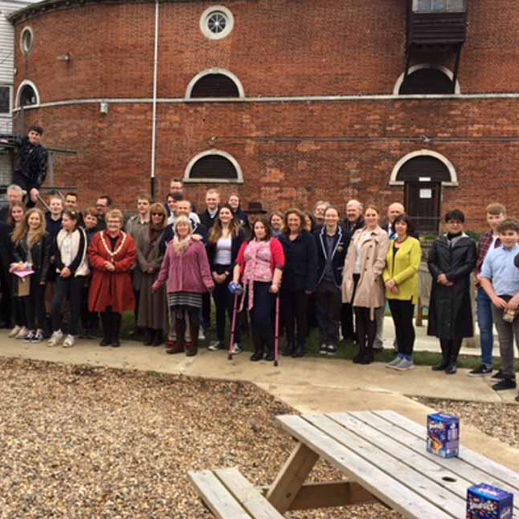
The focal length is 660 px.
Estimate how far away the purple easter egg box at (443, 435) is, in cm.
331.2
